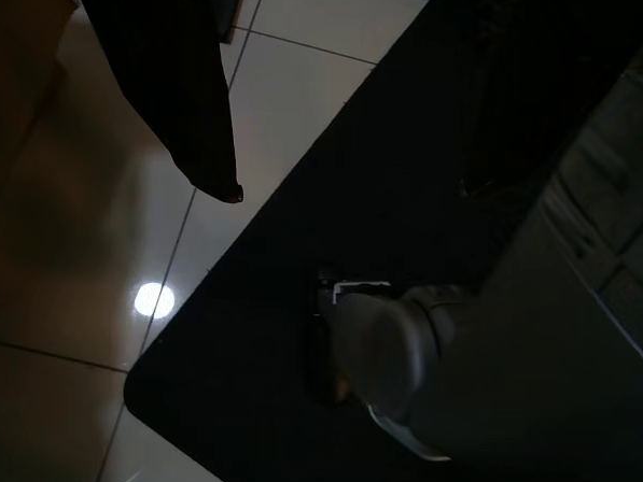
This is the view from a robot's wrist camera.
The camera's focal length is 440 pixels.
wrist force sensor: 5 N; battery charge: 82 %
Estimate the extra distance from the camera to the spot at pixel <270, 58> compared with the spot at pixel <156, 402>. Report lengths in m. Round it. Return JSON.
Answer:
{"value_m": 0.12}
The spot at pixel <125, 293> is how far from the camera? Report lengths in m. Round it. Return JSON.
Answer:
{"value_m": 0.60}
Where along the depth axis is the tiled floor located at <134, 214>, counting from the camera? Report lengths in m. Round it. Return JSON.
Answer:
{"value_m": 0.61}
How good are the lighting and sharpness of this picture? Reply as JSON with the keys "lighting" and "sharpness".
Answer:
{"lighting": "dim, with large areas in deep shadow", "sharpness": "partly blurry, especially the grey object at the lower right"}
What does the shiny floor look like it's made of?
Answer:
Glossy tiles, probably ceramic
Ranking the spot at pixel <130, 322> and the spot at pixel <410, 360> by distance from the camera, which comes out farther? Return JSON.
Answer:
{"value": "spot at pixel <130, 322>"}
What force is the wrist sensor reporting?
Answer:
The wrist force sensor is reporting 5 N.
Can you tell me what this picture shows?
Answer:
It is a dim view of a black flat surface with a rounded corner above a shiny tiled floor, with a blurry grey object at the lower right and dark gripper fingers near the top.
